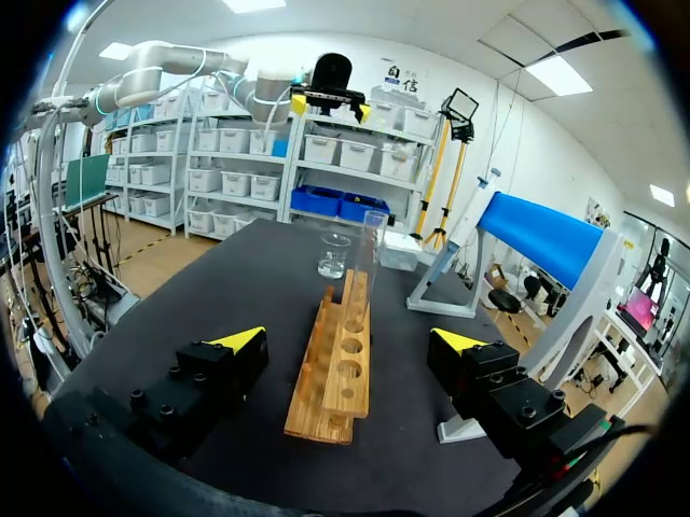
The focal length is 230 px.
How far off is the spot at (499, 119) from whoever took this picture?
I'd say 1934 millimetres.
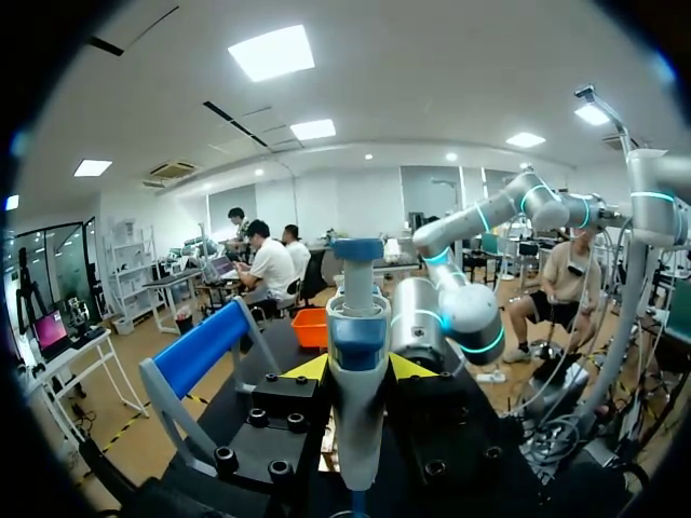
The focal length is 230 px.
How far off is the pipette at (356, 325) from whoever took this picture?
I'd say 84 millimetres.
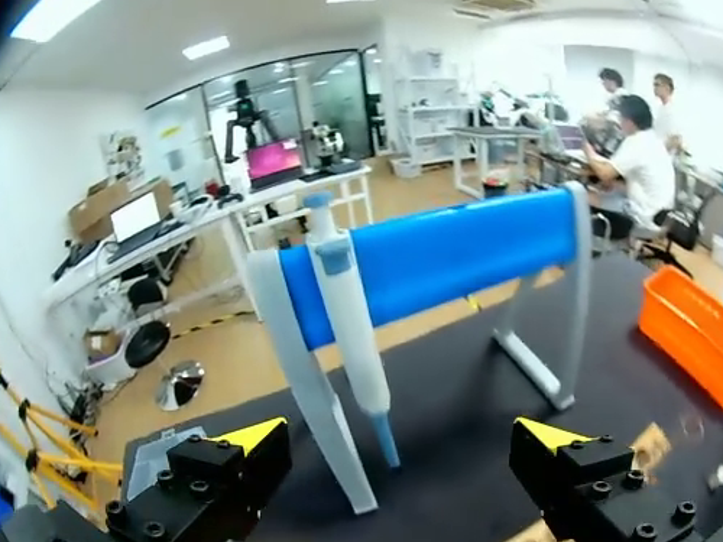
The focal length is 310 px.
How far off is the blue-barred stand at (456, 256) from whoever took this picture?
I'd say 218 millimetres.
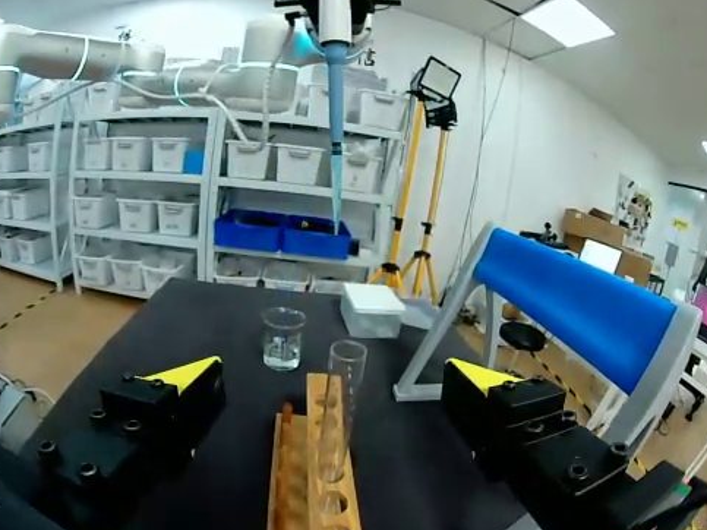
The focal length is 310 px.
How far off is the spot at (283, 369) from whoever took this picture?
I'd say 451 millimetres.
